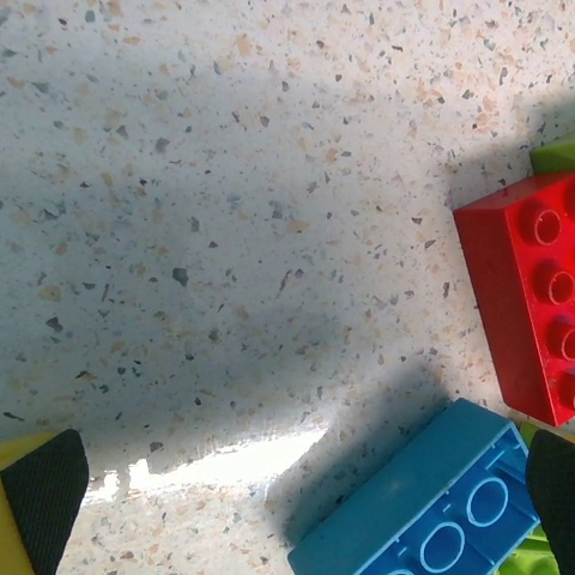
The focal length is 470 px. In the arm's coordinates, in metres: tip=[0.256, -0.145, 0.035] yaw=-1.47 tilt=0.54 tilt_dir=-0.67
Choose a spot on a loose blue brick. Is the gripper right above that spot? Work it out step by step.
Loose blue brick: at (421, 510)
Going straight down, the gripper lands at: (268, 415)
Offset right in the image ≈ 0.029 m
Offset up in the image ≈ -0.018 m
Image right, in the arm's axes = (cos(yaw), sin(yaw)) = (cos(-1.47), sin(-1.47)) = (0.101, -0.995)
Image up, in the arm's axes = (-sin(yaw), cos(yaw)) = (0.995, 0.101)
Move = offset right · image right + offset up · image up = 0.029 · (0.101, -0.995) + (-0.018) · (0.995, 0.101) = (-0.015, -0.031) m
Goal = tip + move = (0.256, -0.145) + (-0.015, -0.031) = (0.241, -0.176) m
Length of the move = √((-0.015)² + (-0.031)²) = 0.034 m
Lined up (within 0.02 m)? 0.034 ≥ 0.02, so no
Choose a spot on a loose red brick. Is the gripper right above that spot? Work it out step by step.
Loose red brick: at (554, 298)
Going straight down, the gripper lands at: (268, 415)
Offset right in the image ≈ 0.069 m
Offset up in the image ≈ 0.029 m
Image right, in the arm's axes = (cos(yaw), sin(yaw)) = (cos(-1.47), sin(-1.47)) = (0.101, -0.995)
Image up, in the arm's axes = (-sin(yaw), cos(yaw)) = (0.995, 0.101)
Move = offset right · image right + offset up · image up = 0.069 · (0.101, -0.995) + 0.029 · (0.995, 0.101) = (0.036, -0.066) m
Goal = tip + move = (0.256, -0.145) + (0.036, -0.066) = (0.292, -0.211) m
Length of the move = √(0.036² + (-0.066)²) = 0.075 m
Lined up (within 0.02 m)? 0.075 ≥ 0.02, so no
